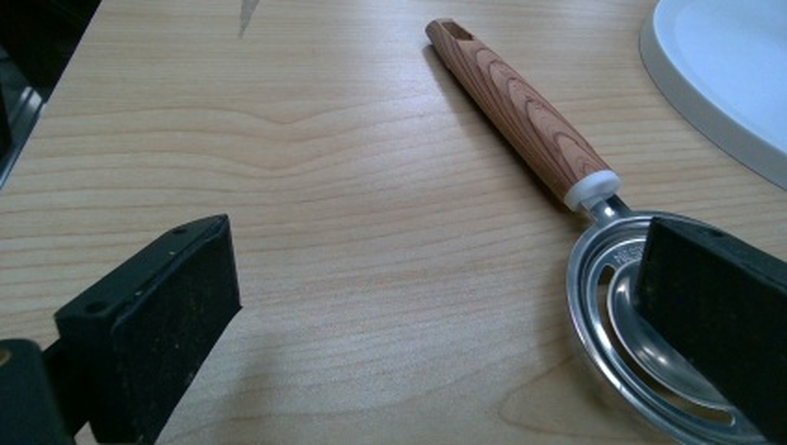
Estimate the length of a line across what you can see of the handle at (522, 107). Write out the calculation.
Physical span ≈ 1.8 cm
Edges: (499, 128), (536, 95)
Span in the image = √((536 - 499)² + (128 - 95)²) = 50 px
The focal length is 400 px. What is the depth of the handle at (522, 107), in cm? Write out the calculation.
Depth = focal length × physical span / span in the image = 400 × 1.8 / 50 = 14.4 cm
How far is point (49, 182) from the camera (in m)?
0.14
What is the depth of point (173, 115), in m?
0.16
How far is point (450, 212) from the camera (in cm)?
14.1
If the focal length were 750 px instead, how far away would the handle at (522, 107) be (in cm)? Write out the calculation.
Depth = focal length × physical span / span in the image = 750 × 1.8 / 50 = 27.0 cm
